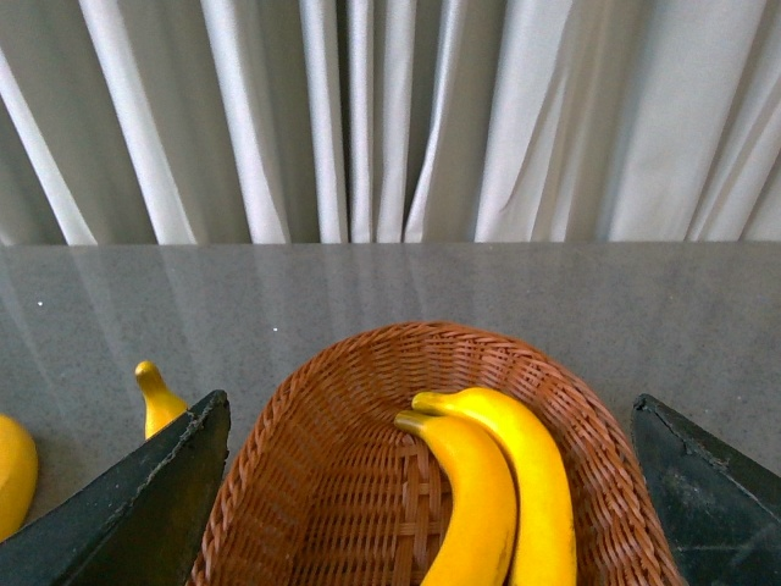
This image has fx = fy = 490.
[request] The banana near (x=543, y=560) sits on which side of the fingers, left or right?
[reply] right
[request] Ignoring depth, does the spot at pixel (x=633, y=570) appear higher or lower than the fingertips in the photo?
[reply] lower
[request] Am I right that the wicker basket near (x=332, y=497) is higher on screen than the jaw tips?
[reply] no
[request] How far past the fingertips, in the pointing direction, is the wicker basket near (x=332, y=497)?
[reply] roughly 5.7 inches
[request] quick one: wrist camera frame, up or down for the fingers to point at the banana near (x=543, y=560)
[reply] down
